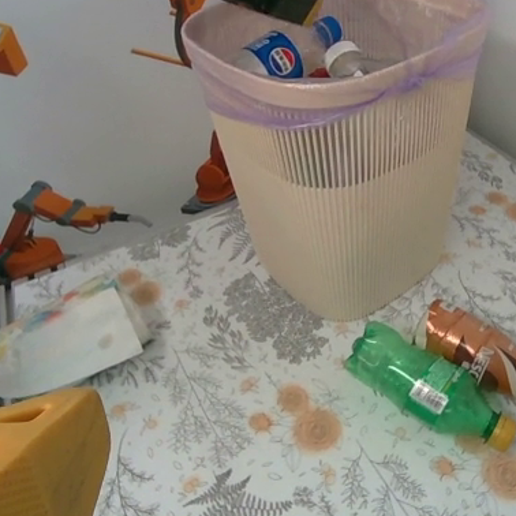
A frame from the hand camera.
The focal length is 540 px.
Which direction, right or left, takes the gripper farther from the green bottle seen at (427,388)?
Answer: left
Which lateral side of the fingertips, as seen in the photo, is the copper-label bottle seen at (483,352) on?
Answer: right
right or left: where does the bin seen at (350,206) have to go to get to the copper-label bottle seen at (483,352)?
Answer: right
